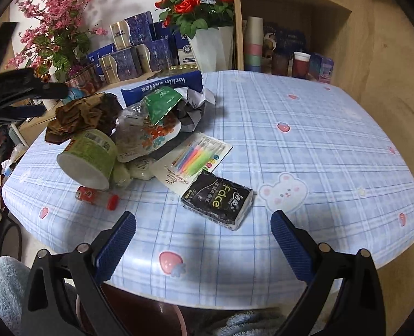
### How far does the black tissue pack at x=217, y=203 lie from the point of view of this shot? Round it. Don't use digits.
seventeen centimetres

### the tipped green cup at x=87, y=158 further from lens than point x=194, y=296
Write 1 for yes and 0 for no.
1

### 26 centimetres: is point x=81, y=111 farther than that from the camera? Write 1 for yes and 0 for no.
0

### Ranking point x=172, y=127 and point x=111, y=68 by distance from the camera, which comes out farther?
point x=111, y=68

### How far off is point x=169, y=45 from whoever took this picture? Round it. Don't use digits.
sixty-one centimetres

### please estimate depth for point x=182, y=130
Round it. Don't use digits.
twenty-six centimetres

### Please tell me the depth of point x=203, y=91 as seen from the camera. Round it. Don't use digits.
twenty-eight centimetres

